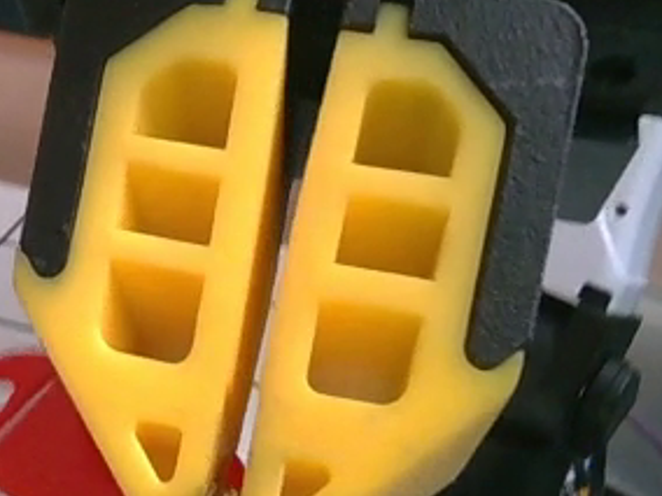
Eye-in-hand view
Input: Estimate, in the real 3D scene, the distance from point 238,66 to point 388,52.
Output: 0.6 inches.
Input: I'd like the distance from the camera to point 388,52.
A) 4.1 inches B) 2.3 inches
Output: A) 4.1 inches
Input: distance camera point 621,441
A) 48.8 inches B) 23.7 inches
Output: B) 23.7 inches
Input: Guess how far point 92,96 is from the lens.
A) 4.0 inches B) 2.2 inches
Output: A) 4.0 inches
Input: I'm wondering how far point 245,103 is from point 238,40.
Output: 0.3 inches.
